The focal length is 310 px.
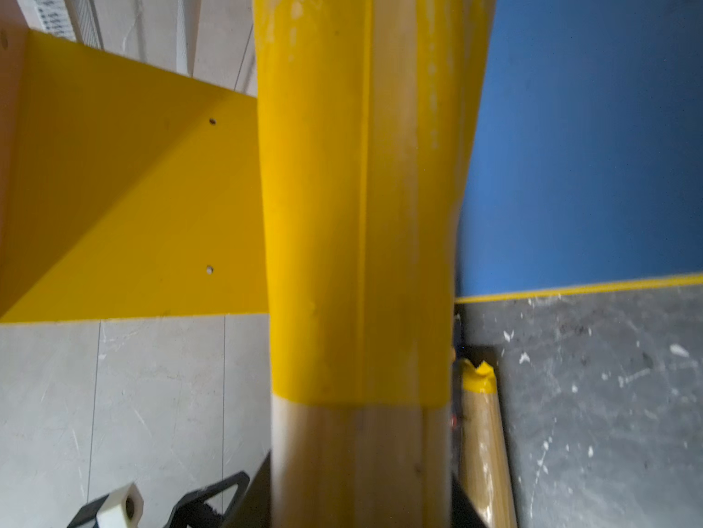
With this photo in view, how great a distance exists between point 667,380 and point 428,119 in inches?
10.83

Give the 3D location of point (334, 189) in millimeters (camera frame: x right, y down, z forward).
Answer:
(-3, -14, 61)

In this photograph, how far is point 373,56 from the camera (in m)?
0.06

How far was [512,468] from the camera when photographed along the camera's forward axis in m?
0.31

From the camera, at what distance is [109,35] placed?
392 millimetres

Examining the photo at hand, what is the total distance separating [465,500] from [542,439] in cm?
27.6

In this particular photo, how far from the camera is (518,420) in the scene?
0.999 ft

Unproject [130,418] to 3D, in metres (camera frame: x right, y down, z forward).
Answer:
(-0.481, 0.315, 0.690)

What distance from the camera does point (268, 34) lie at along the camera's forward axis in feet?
0.21

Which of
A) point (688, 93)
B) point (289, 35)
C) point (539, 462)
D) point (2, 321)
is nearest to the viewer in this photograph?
point (289, 35)

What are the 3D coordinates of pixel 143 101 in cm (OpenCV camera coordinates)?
(-17.1, -12.5, 25.7)

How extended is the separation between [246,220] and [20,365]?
68.2 cm

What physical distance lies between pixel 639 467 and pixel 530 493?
0.339 ft

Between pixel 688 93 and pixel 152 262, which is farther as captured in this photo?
pixel 152 262

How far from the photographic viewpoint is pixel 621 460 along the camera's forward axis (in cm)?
23.3

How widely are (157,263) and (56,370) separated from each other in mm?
632

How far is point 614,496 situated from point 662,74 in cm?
27.9

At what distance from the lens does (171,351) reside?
74.5 centimetres

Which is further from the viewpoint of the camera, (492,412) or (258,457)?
(492,412)

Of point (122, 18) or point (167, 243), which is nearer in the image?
point (167, 243)

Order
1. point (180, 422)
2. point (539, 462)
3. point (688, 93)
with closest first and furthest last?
point (688, 93)
point (539, 462)
point (180, 422)

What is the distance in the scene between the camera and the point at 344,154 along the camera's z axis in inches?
2.41

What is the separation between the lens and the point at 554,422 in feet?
0.90
